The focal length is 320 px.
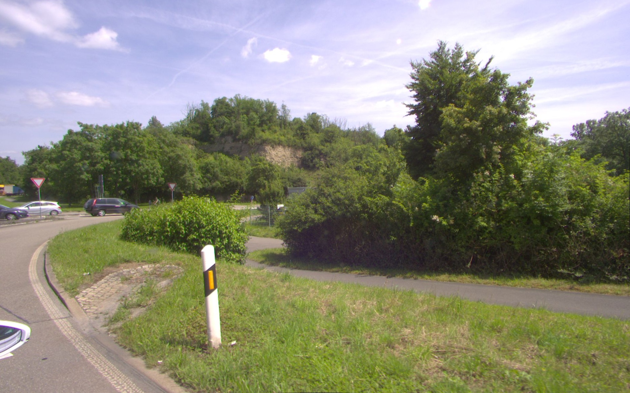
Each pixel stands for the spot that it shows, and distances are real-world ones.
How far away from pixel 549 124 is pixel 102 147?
55.5m

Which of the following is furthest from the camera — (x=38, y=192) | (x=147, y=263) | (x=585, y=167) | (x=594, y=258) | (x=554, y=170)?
(x=38, y=192)

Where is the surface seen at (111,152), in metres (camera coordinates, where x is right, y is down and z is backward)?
(-32.81, -7.68, -51.72)

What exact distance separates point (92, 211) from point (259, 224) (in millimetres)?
15613

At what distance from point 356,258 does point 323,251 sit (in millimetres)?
2296

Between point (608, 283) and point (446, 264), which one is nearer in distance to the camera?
point (608, 283)

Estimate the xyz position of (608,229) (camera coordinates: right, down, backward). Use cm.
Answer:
(796, 71, -875)

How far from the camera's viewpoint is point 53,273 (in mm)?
6450

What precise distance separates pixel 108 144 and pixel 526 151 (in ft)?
183

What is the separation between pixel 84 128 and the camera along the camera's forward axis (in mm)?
48156

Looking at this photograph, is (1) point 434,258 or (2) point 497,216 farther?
(1) point 434,258

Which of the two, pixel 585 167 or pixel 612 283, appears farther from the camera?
pixel 585 167

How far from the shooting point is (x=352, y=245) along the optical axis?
541 inches

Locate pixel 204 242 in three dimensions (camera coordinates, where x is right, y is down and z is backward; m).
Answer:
(-2.98, 1.03, -8.67)

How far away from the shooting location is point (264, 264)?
15.7 m

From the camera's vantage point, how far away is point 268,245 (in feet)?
78.7

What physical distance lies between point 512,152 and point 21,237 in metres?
20.1

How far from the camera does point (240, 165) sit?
75.1 meters

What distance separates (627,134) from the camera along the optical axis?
79.3 metres

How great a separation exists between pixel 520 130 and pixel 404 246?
18.5ft

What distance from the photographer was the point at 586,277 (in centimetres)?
879

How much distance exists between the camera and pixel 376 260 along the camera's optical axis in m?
13.0

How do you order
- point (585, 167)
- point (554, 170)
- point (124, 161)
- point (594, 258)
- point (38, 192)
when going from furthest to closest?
point (38, 192), point (124, 161), point (585, 167), point (554, 170), point (594, 258)
